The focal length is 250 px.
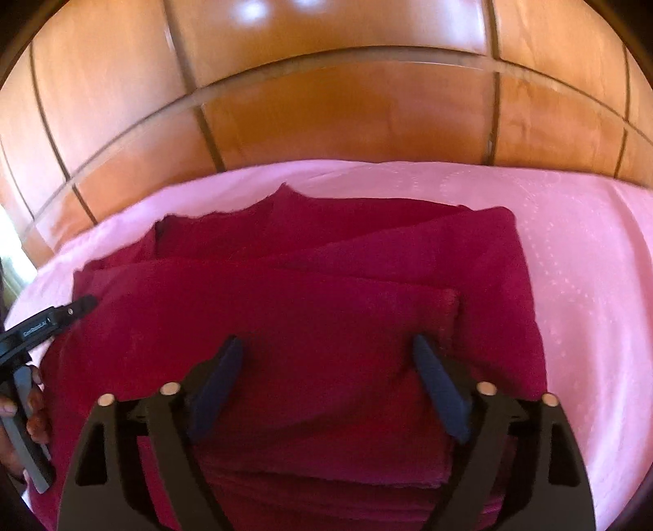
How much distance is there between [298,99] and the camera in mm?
239

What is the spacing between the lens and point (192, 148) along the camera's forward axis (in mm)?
285

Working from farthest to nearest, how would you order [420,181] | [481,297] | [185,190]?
[185,190] > [420,181] > [481,297]

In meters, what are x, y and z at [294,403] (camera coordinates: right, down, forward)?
(-0.011, 0.053, 0.099)

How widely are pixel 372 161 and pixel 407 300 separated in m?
0.240

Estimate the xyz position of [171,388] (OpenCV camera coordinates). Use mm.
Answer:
(-51, 37, 70)

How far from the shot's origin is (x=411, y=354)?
10.9cm

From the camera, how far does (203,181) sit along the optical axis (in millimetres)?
308

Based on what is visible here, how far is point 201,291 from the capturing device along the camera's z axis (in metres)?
0.136

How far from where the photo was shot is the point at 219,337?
0.123m

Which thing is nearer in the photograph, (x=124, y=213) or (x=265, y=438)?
(x=265, y=438)

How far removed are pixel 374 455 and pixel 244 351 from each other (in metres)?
0.076

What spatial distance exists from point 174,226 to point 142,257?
0.152 feet

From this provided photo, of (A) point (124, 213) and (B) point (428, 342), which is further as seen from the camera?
(A) point (124, 213)

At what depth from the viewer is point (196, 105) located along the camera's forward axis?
0.237m

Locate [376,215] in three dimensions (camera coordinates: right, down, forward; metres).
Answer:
(0.040, -0.046, 0.174)

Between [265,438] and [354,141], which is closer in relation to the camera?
[265,438]

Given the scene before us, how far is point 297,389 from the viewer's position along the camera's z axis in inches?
4.02

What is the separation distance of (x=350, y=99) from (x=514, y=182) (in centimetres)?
20.8

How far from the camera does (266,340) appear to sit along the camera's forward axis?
118 mm

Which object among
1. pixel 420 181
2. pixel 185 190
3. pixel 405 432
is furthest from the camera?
pixel 185 190

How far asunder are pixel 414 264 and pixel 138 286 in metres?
0.182

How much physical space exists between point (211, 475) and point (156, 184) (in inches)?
15.91
